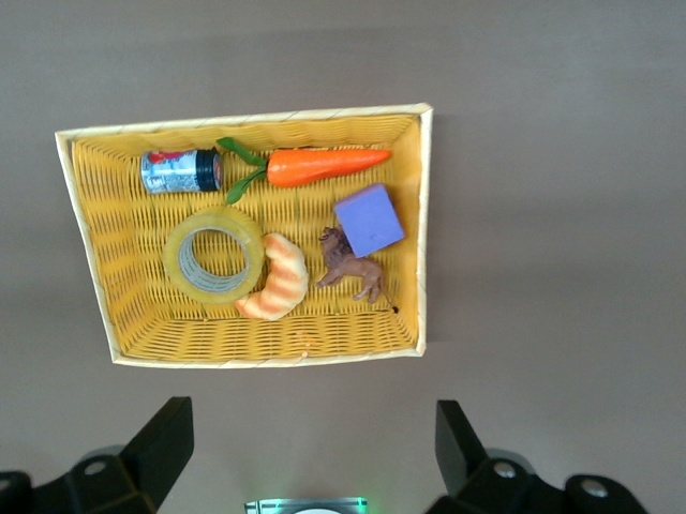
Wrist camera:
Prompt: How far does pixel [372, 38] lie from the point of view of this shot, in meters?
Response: 0.462 m

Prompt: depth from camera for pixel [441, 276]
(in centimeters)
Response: 54.4 cm

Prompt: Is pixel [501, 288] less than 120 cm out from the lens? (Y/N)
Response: Y

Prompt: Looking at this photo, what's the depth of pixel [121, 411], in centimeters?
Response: 59.9 cm

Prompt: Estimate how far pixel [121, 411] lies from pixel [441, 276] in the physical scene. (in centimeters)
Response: 49.7 cm

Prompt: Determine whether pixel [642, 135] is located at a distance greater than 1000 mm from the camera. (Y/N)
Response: N

